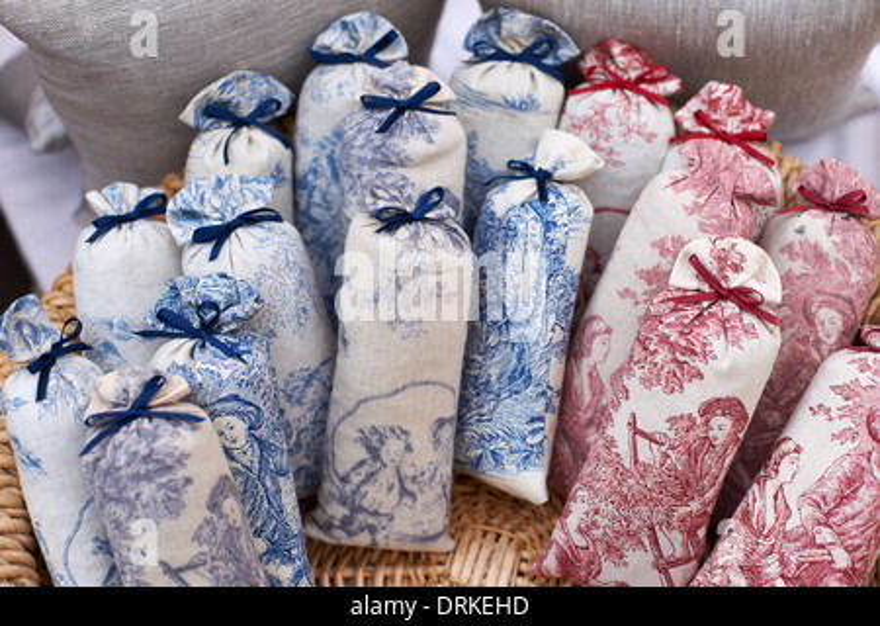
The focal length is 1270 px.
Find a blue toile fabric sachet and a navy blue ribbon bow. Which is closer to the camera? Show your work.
Blue toile fabric sachet: pixel (282, 292), depth ≈ 59.9 cm
Navy blue ribbon bow: pixel (132, 413), depth ≈ 52.2 cm
Compare the depths: 52.2 < 59.9
Closer to the camera: navy blue ribbon bow
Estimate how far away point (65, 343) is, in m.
0.563
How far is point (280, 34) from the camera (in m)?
0.660
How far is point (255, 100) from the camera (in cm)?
65.3
